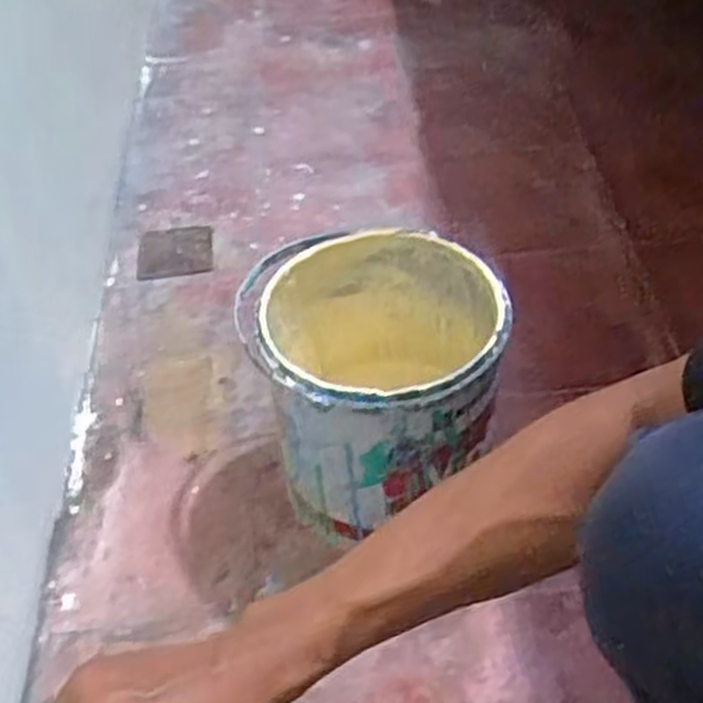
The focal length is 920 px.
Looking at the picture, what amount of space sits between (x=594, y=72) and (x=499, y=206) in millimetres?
242

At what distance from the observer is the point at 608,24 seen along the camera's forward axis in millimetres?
1173

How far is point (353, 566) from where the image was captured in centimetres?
45.3

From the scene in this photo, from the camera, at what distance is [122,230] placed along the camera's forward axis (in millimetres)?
1031

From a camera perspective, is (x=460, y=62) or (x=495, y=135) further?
(x=460, y=62)

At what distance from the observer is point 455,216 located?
1.038 m

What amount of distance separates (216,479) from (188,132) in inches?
21.58

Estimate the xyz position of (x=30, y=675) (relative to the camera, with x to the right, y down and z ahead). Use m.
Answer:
(-0.241, 0.243, 0.689)

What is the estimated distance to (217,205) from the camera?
3.489 ft

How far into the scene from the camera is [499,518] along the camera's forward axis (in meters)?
0.449

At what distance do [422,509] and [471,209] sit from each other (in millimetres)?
630

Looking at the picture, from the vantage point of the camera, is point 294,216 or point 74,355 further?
point 294,216

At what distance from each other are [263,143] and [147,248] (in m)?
0.232

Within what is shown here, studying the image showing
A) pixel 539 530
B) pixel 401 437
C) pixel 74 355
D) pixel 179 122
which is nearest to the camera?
pixel 539 530

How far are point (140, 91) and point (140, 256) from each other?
35.6cm

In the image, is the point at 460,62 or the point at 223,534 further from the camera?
the point at 460,62

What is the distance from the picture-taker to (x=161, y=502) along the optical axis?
777 millimetres

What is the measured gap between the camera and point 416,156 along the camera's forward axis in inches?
42.85

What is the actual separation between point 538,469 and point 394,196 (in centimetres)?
65.4

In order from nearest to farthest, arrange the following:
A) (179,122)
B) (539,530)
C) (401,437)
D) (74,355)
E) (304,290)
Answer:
(539,530), (401,437), (304,290), (74,355), (179,122)

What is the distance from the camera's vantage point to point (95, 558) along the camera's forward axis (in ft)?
2.446

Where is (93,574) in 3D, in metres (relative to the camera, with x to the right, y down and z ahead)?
(-0.205, 0.177, 0.731)

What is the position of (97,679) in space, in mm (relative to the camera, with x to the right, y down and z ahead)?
(-111, 143, 401)
